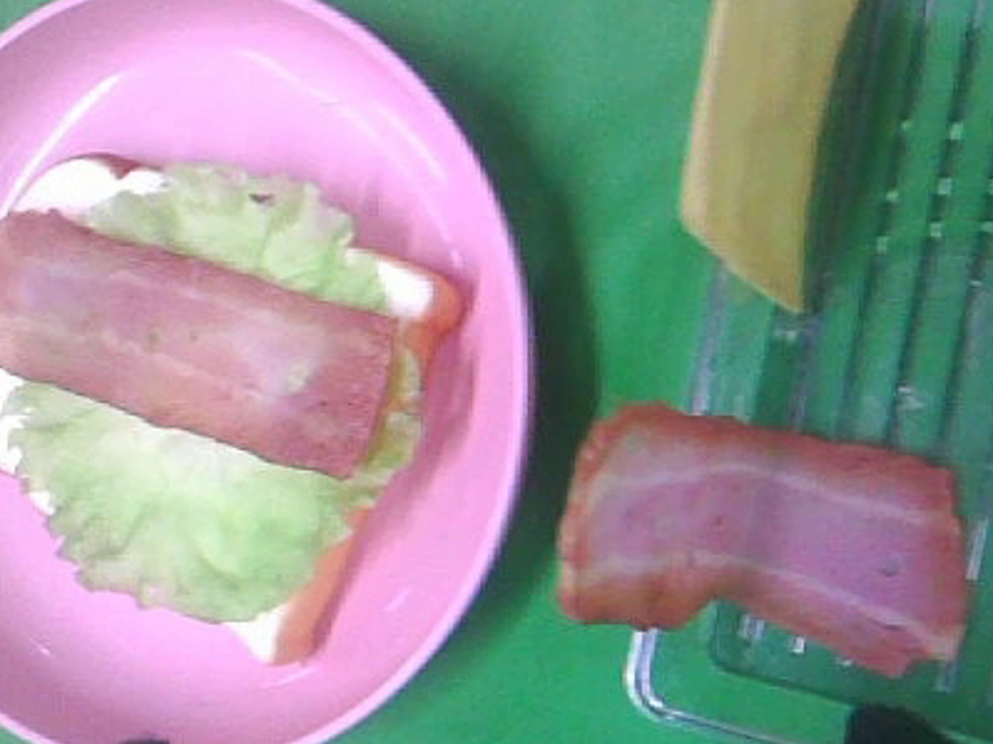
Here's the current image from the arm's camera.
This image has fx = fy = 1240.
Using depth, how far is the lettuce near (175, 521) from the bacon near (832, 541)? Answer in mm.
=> Roughly 166 mm
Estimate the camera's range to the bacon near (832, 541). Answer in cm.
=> Roughly 28.3 cm
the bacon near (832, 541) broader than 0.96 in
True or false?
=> True
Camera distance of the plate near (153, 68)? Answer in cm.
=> Roughly 35.0 cm
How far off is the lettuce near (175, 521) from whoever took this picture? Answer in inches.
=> Roughly 12.8 in
